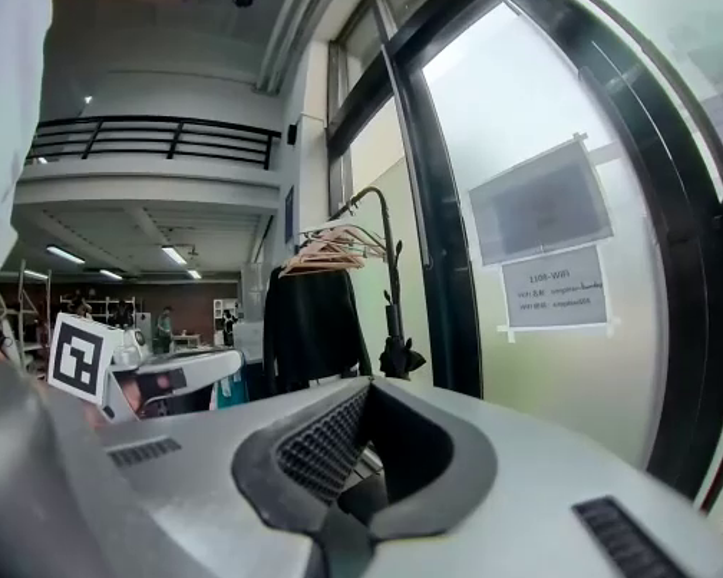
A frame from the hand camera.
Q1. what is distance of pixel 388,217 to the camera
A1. 65.3 cm.

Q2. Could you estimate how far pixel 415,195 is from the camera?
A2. 83.7 cm.

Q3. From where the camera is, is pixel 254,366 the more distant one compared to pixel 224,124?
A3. Nope.

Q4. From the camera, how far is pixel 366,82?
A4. 109.2 cm.

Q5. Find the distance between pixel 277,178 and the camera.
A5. 214.0 cm.

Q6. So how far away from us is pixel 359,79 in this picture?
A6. 115.9 cm.

